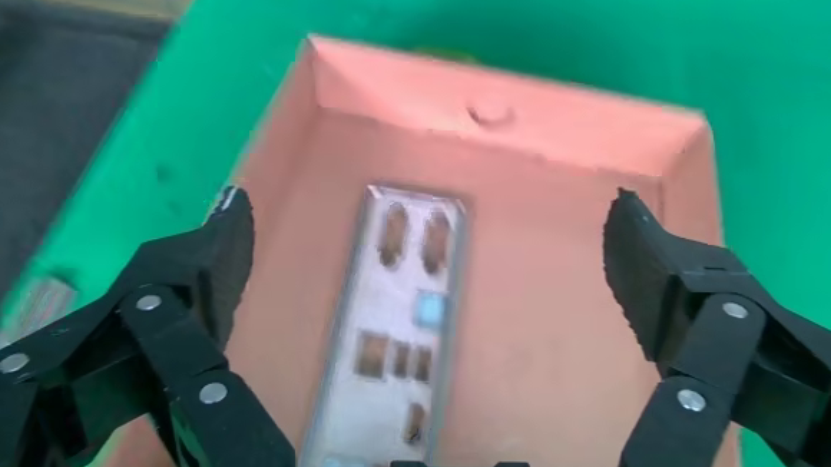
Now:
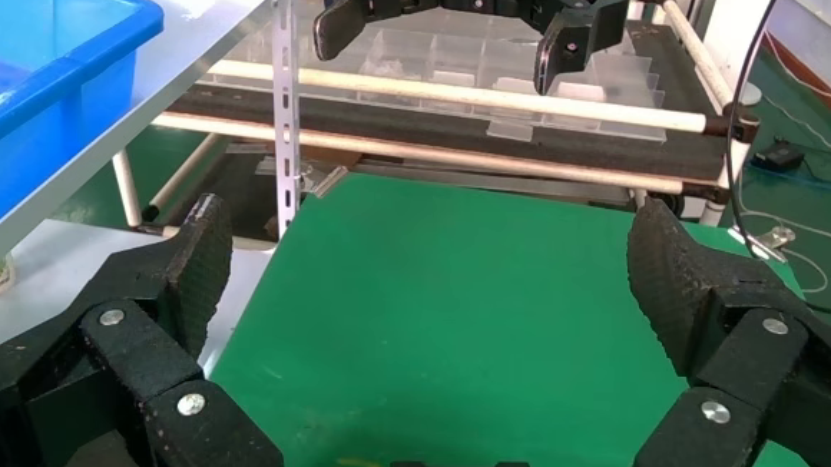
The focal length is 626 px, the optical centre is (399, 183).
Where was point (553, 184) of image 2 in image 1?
out of view
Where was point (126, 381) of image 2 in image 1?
on the gripper
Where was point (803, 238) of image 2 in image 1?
out of view
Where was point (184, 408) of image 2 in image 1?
on the gripper
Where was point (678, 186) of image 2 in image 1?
out of view
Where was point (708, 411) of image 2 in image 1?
on the gripper
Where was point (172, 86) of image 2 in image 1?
out of view
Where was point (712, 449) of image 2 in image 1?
on the gripper
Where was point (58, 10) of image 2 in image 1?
out of view
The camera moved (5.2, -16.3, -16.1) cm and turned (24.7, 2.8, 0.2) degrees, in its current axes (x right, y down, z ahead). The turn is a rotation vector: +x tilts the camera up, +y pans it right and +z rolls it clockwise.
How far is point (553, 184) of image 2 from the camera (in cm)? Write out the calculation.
Same point in image 1: out of view, so can't triangulate
Estimated depth ≈ 111.6 cm
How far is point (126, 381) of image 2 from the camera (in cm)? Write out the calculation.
Same point in image 1: it moves with the camera, so can't triangulate
Estimated depth ≈ 9.2 cm
